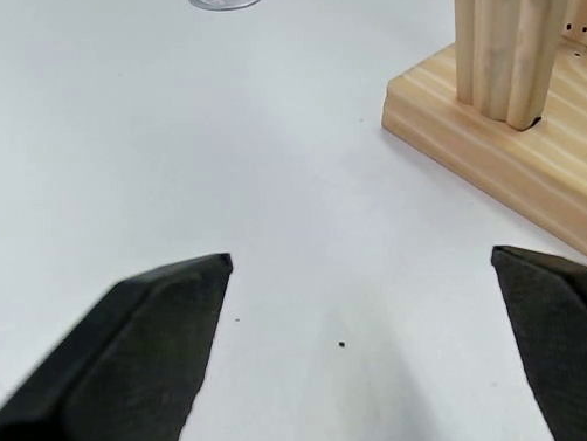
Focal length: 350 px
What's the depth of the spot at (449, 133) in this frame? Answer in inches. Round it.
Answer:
7 in
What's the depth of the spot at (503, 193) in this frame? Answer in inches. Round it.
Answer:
7 in
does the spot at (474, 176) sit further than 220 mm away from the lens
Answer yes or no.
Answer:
No
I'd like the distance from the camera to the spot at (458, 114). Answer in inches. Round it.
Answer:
7 in
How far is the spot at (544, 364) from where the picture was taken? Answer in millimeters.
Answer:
66 mm
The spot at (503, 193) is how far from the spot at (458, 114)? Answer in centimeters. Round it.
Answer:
5 cm
